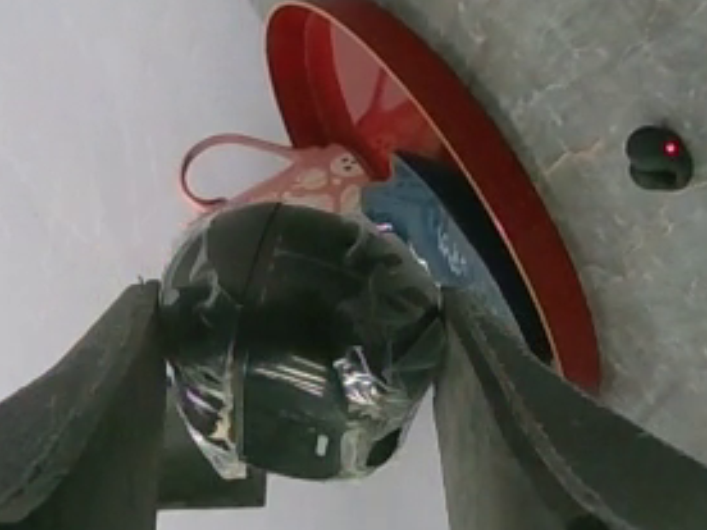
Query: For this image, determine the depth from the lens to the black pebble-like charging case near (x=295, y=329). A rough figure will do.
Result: That's 13cm.
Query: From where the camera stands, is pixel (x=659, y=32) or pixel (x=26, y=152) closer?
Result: Pixel (x=659, y=32) is in front.
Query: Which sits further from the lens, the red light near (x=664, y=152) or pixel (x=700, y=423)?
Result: Pixel (x=700, y=423) sits farther back.
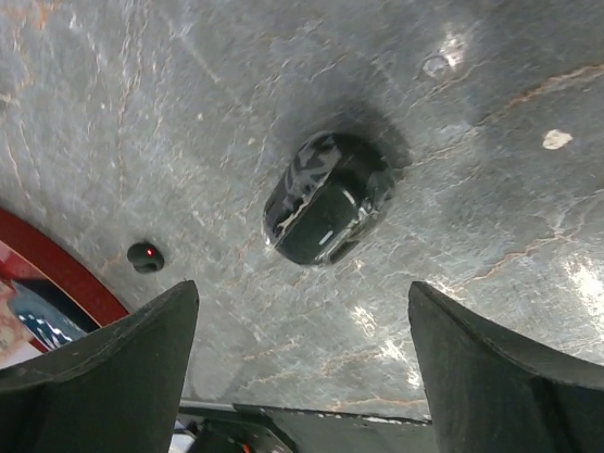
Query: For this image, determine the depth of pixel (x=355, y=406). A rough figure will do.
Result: That's 29cm.
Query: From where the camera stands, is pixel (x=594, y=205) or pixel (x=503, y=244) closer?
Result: Pixel (x=594, y=205) is in front.
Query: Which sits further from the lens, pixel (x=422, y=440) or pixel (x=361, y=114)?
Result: Pixel (x=422, y=440) sits farther back.
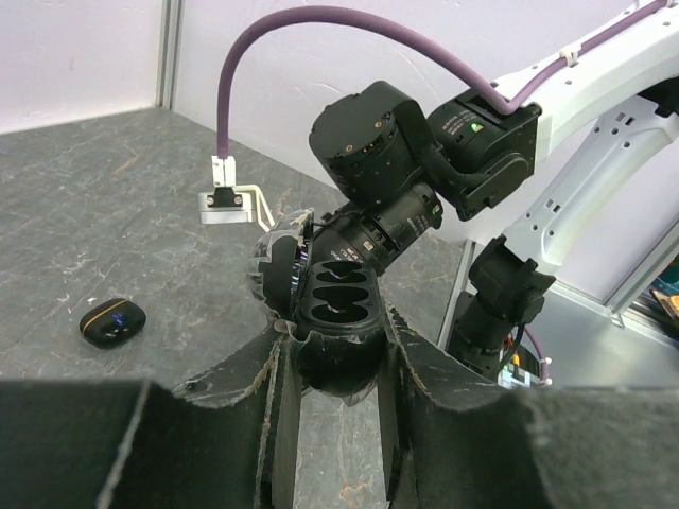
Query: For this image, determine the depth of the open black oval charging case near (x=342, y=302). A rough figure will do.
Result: That's 14cm.
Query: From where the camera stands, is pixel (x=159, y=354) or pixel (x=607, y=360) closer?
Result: Pixel (x=159, y=354) is in front.
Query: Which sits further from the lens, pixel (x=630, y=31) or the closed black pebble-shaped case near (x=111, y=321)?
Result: The closed black pebble-shaped case near (x=111, y=321) sits farther back.
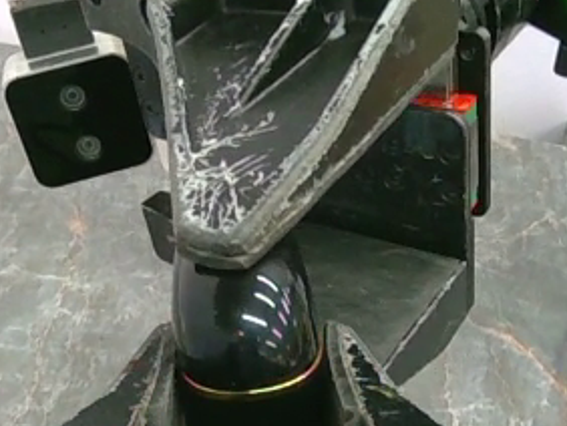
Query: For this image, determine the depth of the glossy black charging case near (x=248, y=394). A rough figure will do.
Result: That's 12cm.
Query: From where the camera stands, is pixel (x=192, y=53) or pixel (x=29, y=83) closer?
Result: Pixel (x=192, y=53) is in front.
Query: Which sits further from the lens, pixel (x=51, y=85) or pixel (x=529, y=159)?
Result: Pixel (x=529, y=159) sits farther back.
